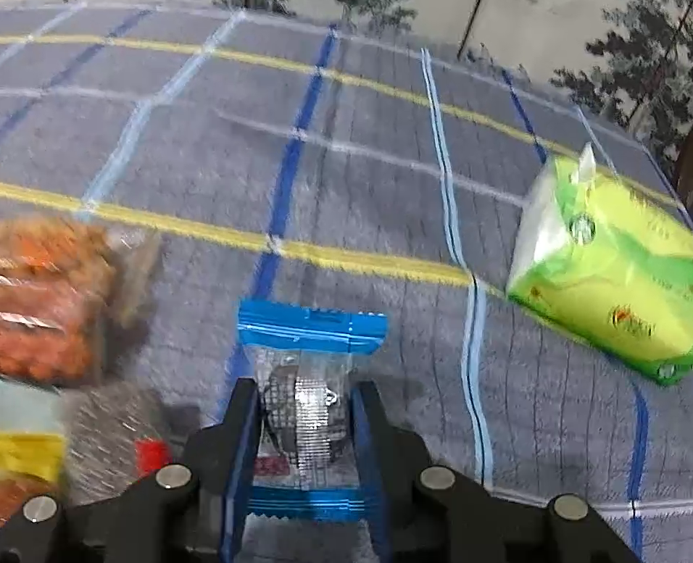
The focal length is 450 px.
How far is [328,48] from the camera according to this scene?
1.314ft

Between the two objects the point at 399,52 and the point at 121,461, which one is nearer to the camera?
the point at 121,461

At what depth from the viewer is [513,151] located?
1.162 feet

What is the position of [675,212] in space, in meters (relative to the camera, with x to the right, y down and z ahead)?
(0.370, -0.073, 0.393)

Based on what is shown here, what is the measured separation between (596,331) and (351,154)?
0.19m

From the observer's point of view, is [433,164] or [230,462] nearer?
[230,462]

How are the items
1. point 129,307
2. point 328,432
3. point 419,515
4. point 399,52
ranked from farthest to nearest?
point 399,52 → point 129,307 → point 328,432 → point 419,515

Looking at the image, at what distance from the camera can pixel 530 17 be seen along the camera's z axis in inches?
32.58

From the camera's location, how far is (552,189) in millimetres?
233

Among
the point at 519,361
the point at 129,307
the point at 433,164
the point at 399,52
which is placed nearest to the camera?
the point at 129,307

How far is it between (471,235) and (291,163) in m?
0.12

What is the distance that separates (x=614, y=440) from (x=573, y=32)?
1.00 meters

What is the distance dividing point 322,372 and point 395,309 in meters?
0.10

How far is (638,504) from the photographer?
175 millimetres

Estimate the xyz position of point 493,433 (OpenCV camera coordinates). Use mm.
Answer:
(67, 68, 185)

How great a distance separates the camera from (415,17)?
857 millimetres

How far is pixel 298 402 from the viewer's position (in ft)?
0.36

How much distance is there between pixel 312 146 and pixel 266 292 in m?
0.12

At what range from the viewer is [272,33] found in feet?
1.31

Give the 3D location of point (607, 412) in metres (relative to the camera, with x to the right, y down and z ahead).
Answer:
(0.137, 0.068, 0.196)

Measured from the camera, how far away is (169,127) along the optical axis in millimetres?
264

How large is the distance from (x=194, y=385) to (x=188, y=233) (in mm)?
83

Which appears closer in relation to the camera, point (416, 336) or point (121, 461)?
point (121, 461)
